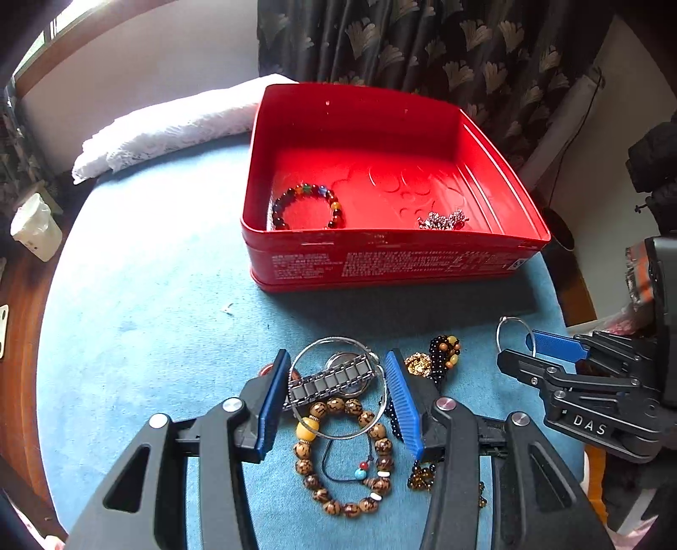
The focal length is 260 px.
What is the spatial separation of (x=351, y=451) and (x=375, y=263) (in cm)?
12.3

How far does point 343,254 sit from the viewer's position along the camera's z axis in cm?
15.0

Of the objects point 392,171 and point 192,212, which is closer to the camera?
point 192,212

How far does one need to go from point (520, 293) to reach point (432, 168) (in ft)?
0.60

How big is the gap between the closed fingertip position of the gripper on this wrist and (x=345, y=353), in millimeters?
37

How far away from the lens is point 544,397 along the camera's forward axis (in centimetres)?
10.5

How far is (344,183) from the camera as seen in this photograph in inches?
9.64

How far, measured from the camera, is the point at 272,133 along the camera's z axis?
0.860ft

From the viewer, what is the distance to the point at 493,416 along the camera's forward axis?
0.16 metres

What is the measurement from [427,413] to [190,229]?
0.22m

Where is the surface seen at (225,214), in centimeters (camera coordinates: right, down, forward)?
(-10.0, -6.5, 20.9)

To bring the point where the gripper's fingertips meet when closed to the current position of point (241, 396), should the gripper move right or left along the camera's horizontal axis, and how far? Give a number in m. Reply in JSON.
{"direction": "left", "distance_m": 0.034}

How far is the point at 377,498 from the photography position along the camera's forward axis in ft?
0.40

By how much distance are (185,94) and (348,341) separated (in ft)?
3.17

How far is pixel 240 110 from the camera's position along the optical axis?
23.5 cm

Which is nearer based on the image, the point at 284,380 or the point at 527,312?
the point at 284,380

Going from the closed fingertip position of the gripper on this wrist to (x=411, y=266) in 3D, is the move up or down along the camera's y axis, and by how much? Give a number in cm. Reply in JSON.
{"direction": "up", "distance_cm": 5.0}

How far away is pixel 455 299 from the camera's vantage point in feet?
0.67

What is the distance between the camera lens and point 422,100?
25.4 cm

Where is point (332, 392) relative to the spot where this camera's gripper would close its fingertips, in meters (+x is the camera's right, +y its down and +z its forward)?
(-0.004, 0.030, 0.022)

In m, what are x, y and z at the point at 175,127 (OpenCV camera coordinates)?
(-0.191, -0.188, 0.217)

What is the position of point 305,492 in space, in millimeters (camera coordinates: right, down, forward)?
(-21, 130, 126)

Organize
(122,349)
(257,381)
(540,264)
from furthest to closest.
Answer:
(540,264) → (122,349) → (257,381)

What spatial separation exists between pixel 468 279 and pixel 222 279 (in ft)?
0.67

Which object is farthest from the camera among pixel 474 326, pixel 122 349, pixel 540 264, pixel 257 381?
pixel 540 264
